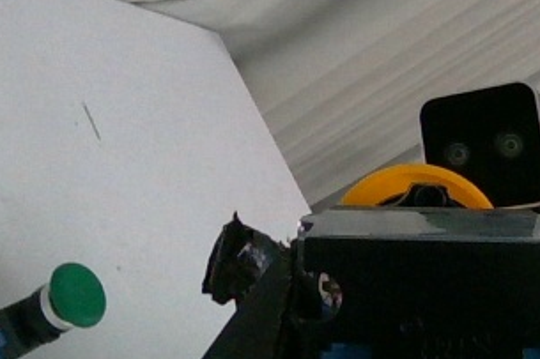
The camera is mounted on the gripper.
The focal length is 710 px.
The green button at (x=77, y=289) sits 391 millimetres from the camera.
The real-world width of the green button at (x=77, y=289) is close to 31 millimetres.
